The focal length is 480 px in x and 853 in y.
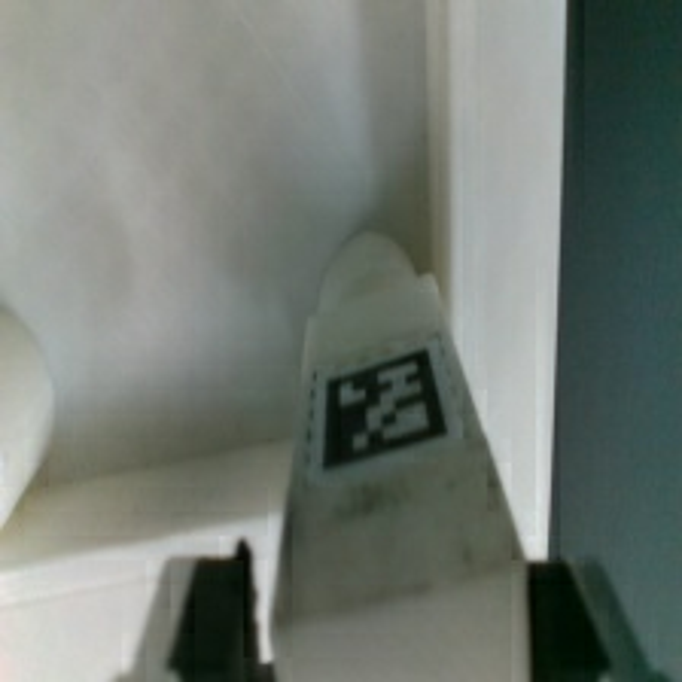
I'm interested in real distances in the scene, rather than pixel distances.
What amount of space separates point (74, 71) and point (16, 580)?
79 millimetres

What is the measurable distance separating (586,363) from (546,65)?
70 mm

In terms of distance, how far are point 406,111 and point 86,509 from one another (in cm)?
11.4

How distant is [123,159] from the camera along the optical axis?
0.136 meters

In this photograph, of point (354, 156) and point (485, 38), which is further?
point (354, 156)

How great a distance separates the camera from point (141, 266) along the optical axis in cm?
14.2

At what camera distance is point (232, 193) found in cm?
13.9

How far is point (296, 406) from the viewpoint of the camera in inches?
6.01

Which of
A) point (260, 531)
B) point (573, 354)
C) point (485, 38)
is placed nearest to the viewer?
point (485, 38)

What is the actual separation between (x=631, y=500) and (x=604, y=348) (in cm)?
3.6

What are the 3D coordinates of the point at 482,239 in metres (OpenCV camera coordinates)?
(0.033, -0.013, 0.118)

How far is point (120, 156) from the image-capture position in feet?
0.445

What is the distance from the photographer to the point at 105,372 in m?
0.147

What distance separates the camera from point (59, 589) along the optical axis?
0.432 ft

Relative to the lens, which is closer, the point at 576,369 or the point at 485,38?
the point at 485,38

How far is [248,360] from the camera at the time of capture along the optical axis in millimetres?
149

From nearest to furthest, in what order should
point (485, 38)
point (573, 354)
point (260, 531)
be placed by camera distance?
point (485, 38)
point (260, 531)
point (573, 354)

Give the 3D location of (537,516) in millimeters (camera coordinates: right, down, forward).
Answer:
(53, 28, 135)

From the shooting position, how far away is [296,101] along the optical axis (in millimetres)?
135

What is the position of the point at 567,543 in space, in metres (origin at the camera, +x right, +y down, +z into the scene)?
(0.079, 0.041, 0.171)

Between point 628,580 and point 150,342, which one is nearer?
point 150,342

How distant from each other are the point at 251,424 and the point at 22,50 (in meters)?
0.085

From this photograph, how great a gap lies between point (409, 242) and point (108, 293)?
0.295ft
